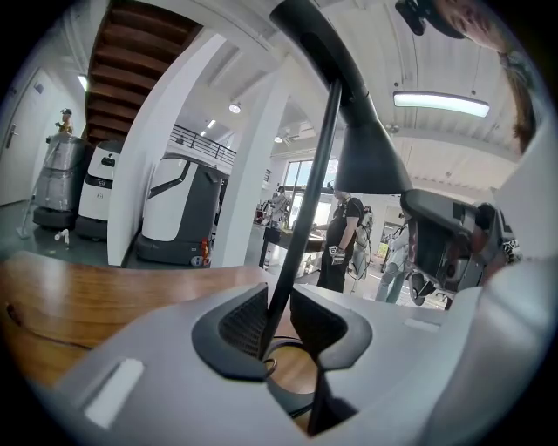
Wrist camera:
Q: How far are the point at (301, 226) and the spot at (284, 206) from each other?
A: The segment joining the point at (301, 226) and the spot at (284, 206) has a length of 327.7 centimetres.
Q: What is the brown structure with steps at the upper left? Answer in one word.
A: Staircase
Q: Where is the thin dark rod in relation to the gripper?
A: The thin dark rod is between the gripper's two black fingers.
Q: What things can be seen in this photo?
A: In view are a gripper with black fingers, a thin dark rod, a brown wooden surface, white and black machines, white pillars, a staircase, ceiling lights and several people.
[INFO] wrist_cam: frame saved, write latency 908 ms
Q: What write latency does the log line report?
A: 908 ms
